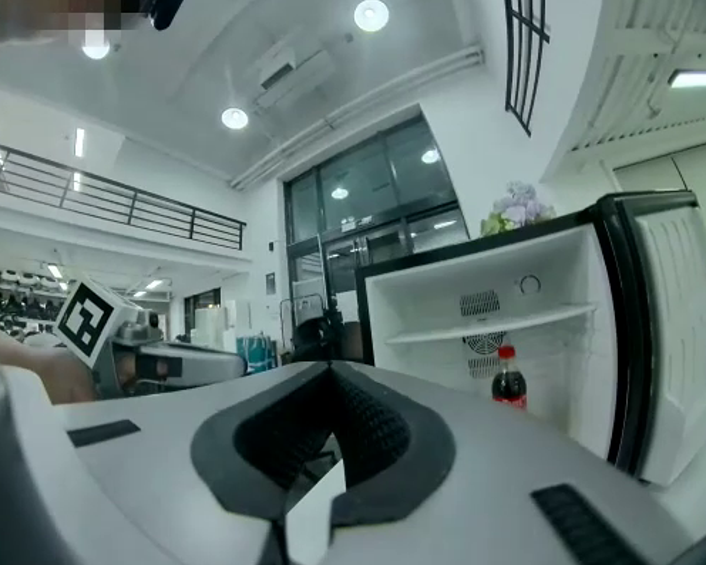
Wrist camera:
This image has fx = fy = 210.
**Question:** is pixel (350, 113) nearer to camera compared to pixel (484, 151)
(yes/no)
**Answer:** no

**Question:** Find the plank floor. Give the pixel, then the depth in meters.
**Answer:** I'd need a view that shows the plank floor, and this one doesn't.

**Question:** Give the depth of pixel (262, 228) relative to the camera. Roughly is fine.
**Answer:** I'd estimate 4.7 m.

